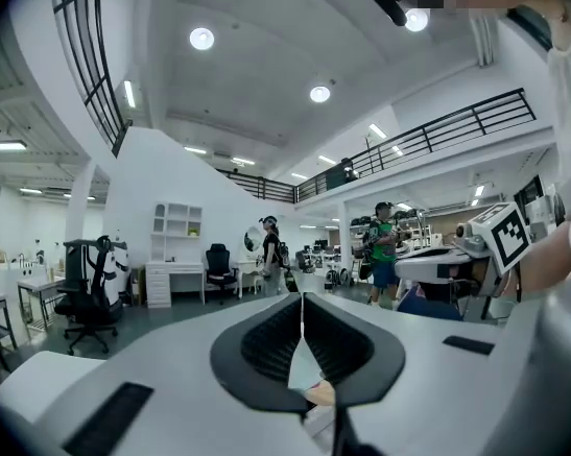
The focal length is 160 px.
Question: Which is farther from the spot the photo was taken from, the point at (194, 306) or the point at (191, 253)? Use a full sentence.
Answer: Between the point at (194, 306) and the point at (191, 253), the more distant from the lens is the point at (191, 253).

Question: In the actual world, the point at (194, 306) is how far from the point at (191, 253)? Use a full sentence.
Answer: From the point at (194, 306) to the point at (191, 253) it is 1.03 m.

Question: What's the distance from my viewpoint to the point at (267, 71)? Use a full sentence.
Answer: The image puts the point at (267, 71) at a depth of 3.23 m.

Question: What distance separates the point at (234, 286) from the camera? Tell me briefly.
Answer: The point at (234, 286) is at a depth of 3.49 m.

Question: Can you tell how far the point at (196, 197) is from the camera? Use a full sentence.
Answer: Seen from the camera, the point at (196, 197) lies at a depth of 3.15 m.

